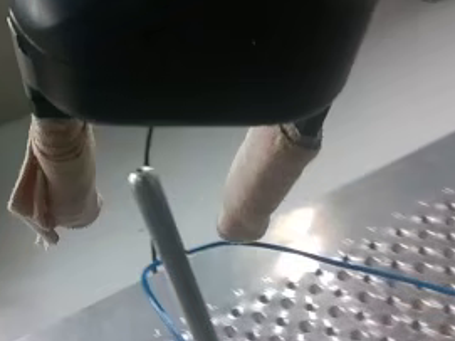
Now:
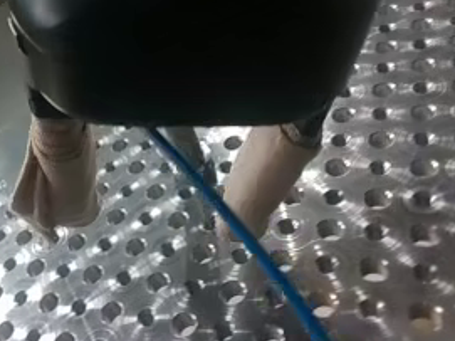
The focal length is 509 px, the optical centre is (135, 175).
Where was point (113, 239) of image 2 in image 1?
out of view
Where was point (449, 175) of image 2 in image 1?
out of view
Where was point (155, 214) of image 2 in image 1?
out of view
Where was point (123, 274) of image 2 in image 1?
out of view
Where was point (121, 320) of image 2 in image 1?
out of view
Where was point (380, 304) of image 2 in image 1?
out of view
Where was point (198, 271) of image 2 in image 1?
out of view
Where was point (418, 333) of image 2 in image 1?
out of view
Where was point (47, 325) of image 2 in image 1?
out of view
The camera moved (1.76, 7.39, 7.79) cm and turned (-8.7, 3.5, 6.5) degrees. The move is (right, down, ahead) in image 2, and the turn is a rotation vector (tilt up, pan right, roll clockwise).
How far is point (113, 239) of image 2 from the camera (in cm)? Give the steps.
Same point in image 1: out of view, so can't triangulate
Depth ≈ 20.8 cm
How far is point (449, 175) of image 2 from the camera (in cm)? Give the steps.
Same point in image 1: out of view, so can't triangulate
Depth ≈ 17.3 cm
